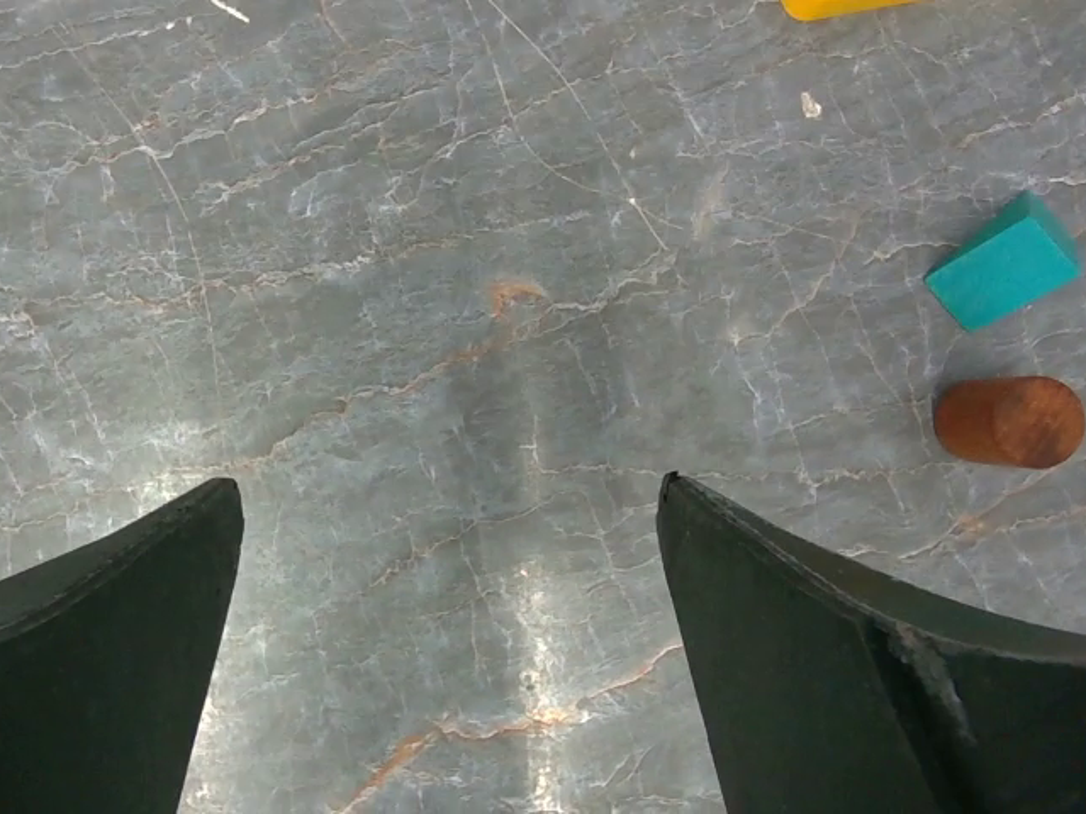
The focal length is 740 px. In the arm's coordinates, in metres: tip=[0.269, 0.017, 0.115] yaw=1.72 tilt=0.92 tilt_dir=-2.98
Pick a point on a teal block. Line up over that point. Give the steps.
Teal block: pixel (1017, 262)
Going straight down, the gripper lands at: (456, 468)
Offset right in the picture ≈ 0.183 m
Offset up in the picture ≈ 0.068 m
Picture right, in the arm's axes = (cos(yaw), sin(yaw)) = (cos(1.72), sin(1.72)) = (-0.149, 0.989)
Picture up, in the arm's axes = (-sin(yaw), cos(yaw)) = (-0.989, -0.149)
Move = offset right × picture right + offset up × picture up = 0.183 × (-0.149, 0.989) + 0.068 × (-0.989, -0.149) = (-0.095, 0.171) m
Goal = tip + move = (0.269, 0.017) + (-0.095, 0.171) = (0.174, 0.188) m
Length of the move = √((-0.095)² + 0.171²) = 0.196 m
Lined up before moving (within 0.02 m)? 0.196 ≥ 0.02, so no
